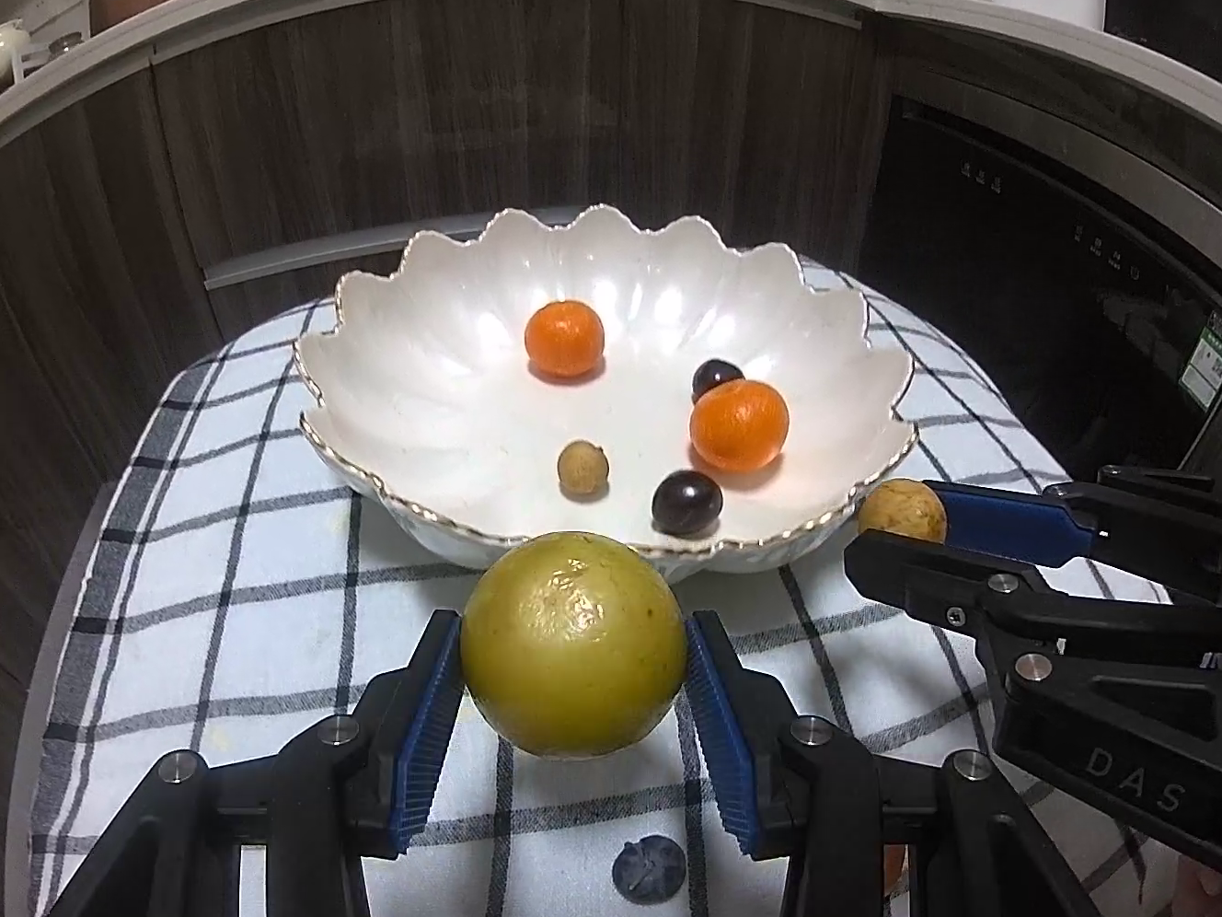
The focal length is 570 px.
If the image were mirrored left to right before planning, on which side, right or left, would the checked cloth at (245, 595) appear? right
For a person standing where the camera is and facing the same way, which hand, left or right, is nearer to the checked cloth at (245, 595)? left
